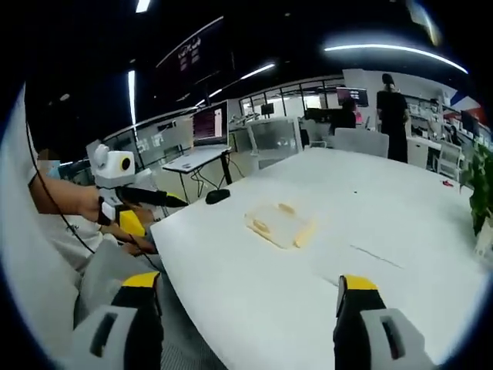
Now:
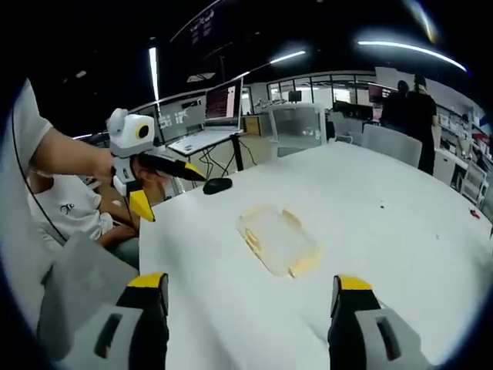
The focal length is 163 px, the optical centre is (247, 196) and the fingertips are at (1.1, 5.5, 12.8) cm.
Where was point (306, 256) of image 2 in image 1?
[304, 232]
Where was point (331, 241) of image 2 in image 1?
[321, 220]
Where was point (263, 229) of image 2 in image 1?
[267, 218]
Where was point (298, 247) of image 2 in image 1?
[296, 227]
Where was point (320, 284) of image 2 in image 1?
[319, 249]
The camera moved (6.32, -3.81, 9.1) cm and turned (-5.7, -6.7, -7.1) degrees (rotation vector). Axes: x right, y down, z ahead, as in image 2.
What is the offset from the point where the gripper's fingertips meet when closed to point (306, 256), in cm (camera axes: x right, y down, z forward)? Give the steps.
Match in image 1: (304, 232)
Lens distortion: too large to triangulate
Depth by eye: about 26.5 cm
Right of the camera: about 10.6 cm
Down from the camera: about 10.9 cm
From the fingertips = (right, down, depth) - fingertips = (10.6, 10.9, 26.5) - (1.1, 5.5, 12.8) = (9.5, 5.4, 13.7) cm
Between the fingers? no
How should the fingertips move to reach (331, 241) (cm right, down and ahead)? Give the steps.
Match in image 1: (321, 220)
Lens distortion: too large to triangulate
Depth by eye: about 28.2 cm
Right of the camera: about 16.6 cm
Down from the camera: about 8.9 cm
From the fingertips = (right, down, depth) - fingertips = (16.6, 8.9, 28.2) - (1.1, 5.5, 12.8) = (15.5, 3.4, 15.4) cm
Between the fingers? no
